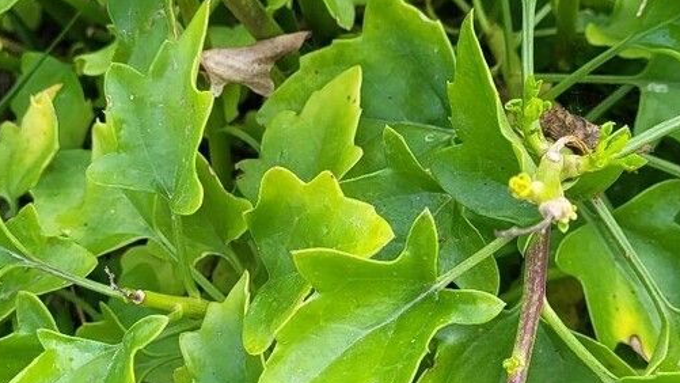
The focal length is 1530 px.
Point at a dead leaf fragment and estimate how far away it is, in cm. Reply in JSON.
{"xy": [250, 63], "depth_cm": 47.5}
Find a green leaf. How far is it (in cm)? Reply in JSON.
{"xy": [359, 332], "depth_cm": 37.8}
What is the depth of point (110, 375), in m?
0.40
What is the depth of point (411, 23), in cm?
43.7
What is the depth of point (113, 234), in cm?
44.7
